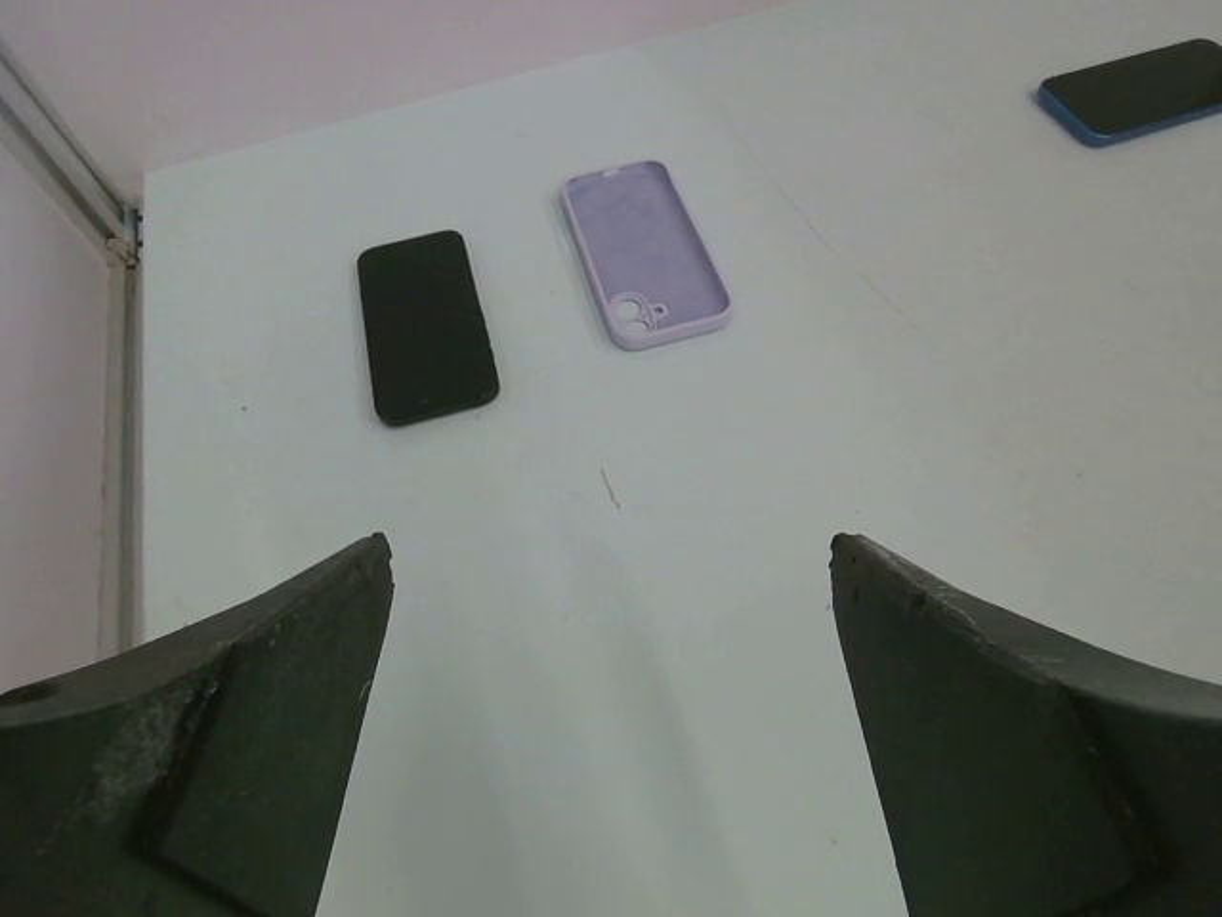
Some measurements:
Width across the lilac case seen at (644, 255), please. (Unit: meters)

Best guess: 0.080 m.

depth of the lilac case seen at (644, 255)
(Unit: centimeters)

47.4 cm from the camera.

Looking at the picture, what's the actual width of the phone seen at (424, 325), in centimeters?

About 7.1 cm.

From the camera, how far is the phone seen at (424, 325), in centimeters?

Somewhere near 45.1 cm.

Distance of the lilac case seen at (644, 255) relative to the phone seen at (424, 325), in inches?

My estimate is 5.7 in.

